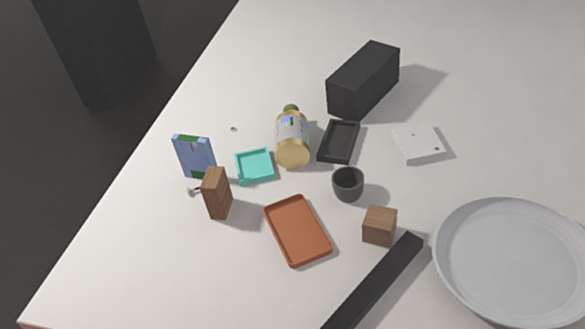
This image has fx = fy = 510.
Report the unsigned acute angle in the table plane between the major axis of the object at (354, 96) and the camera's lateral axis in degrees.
52°
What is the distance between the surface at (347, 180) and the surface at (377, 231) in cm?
13.5 cm
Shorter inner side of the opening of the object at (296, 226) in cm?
6.8 cm
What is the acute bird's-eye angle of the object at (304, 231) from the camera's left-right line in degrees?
68°
